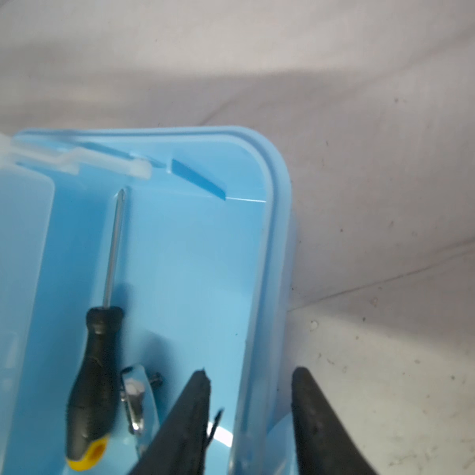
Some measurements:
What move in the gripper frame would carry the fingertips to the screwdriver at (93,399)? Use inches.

left by 4 inches, down by 3 inches, forward by 2 inches

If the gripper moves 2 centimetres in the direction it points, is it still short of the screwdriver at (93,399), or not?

yes

